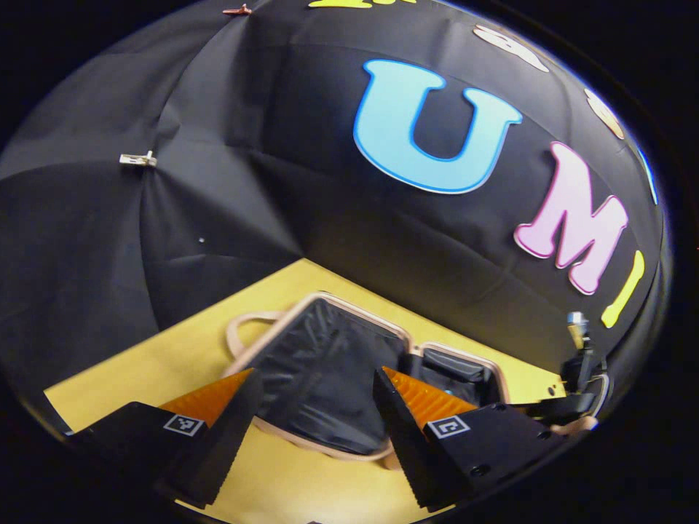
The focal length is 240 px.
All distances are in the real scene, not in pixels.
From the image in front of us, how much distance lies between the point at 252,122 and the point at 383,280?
0.55 metres

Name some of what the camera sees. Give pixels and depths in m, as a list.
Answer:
- open suitcase [358, 311]: 0.460 m

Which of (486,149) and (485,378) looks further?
(485,378)

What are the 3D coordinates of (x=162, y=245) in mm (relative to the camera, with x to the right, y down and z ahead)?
(-465, -51, 455)

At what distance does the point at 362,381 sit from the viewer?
0.32 m

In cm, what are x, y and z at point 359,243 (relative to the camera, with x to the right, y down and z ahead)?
(2.4, -5.0, 55.8)

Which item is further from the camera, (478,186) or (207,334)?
(478,186)

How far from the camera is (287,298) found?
1.633 feet

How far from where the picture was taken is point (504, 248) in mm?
418

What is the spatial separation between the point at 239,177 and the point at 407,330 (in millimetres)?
596

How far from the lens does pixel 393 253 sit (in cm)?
53.5

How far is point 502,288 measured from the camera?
0.47 meters

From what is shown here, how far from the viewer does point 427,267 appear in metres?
0.52

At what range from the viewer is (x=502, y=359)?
1.778ft

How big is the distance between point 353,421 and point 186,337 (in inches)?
11.38

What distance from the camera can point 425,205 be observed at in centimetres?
43.4

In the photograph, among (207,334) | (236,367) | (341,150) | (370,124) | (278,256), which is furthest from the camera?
(278,256)

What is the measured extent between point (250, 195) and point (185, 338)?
0.41 m
